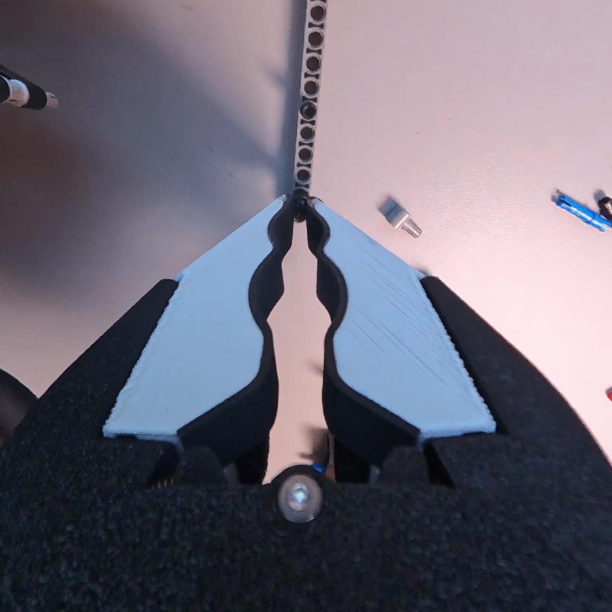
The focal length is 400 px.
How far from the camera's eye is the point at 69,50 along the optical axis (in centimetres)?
13.2

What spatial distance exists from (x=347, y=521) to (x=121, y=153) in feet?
0.503

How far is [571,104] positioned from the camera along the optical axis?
0.144 m

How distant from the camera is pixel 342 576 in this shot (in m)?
0.051

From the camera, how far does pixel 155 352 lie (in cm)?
7.9

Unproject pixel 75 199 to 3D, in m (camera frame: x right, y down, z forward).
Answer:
(-0.096, -0.046, 0.161)

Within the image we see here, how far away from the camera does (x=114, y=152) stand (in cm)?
15.1

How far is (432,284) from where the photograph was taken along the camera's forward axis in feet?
0.311

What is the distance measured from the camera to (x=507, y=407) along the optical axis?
7.1cm

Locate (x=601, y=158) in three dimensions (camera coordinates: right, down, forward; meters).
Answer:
(0.120, -0.062, 0.155)

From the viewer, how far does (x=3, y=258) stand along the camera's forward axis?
0.174m

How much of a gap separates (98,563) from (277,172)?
13.5 centimetres

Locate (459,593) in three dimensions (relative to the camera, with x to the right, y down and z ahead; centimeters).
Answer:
(1.7, 3.0, 5.0)

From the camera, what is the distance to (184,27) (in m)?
0.129

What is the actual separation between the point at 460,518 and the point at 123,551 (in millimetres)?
41
